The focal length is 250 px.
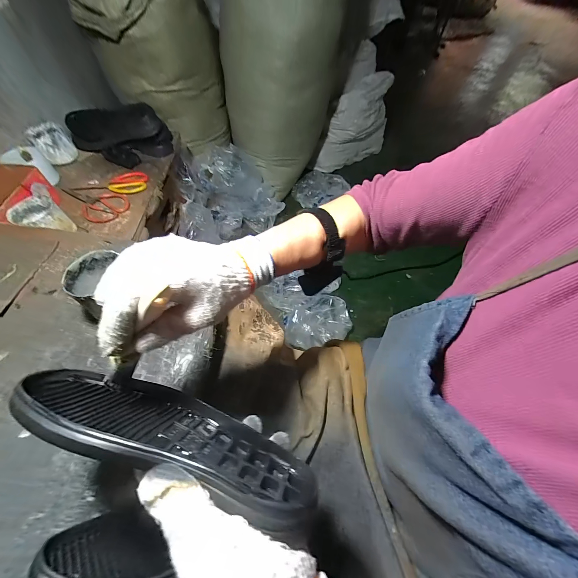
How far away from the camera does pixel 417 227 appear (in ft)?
0.930

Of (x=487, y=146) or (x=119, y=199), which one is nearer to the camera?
(x=487, y=146)

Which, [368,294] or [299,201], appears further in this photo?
[299,201]

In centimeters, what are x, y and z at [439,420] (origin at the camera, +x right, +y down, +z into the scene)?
(10.9, 9.4, 17.8)

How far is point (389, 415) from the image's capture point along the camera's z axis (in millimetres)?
247

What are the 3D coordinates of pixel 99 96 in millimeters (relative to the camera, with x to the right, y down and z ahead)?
(-796, -807, 1039)

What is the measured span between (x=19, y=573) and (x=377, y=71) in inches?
87.43

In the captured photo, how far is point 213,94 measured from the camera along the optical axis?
45.41 inches

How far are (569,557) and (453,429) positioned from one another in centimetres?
7.3

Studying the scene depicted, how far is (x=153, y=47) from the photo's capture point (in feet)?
2.846

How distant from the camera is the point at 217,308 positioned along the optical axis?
228 millimetres

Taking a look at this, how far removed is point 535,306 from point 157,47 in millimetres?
1280

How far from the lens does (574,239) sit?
6.08 inches

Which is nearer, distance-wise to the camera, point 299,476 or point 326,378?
point 299,476

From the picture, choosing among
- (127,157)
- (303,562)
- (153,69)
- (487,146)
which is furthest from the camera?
(153,69)

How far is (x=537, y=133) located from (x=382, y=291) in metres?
0.991

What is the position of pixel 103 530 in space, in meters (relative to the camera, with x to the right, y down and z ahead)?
(-0.201, 0.261, 0.267)

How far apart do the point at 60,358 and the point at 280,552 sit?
442 mm

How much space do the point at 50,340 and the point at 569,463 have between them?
2.057 ft

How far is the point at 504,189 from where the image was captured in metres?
0.195

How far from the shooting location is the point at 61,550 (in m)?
0.240

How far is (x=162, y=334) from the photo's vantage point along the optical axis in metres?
0.214

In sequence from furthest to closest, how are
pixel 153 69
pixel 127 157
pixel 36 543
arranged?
pixel 153 69, pixel 127 157, pixel 36 543
